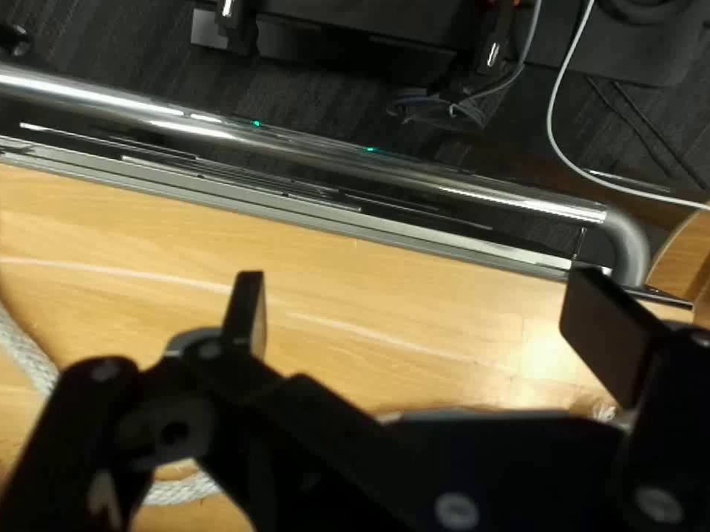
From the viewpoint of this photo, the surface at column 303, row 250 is 38.5 centimeters away.
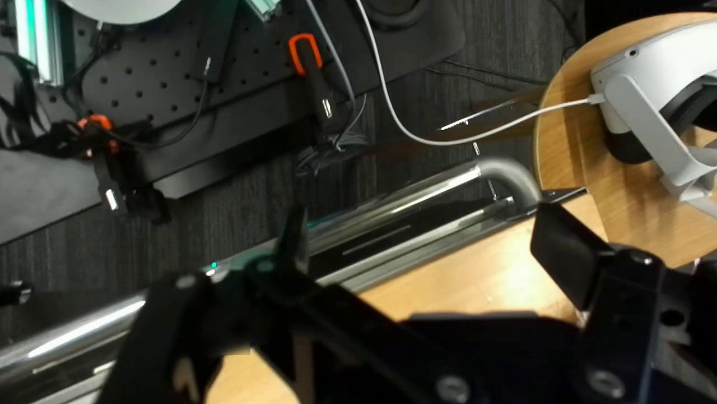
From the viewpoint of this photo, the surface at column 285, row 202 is 124.9 centimeters away.
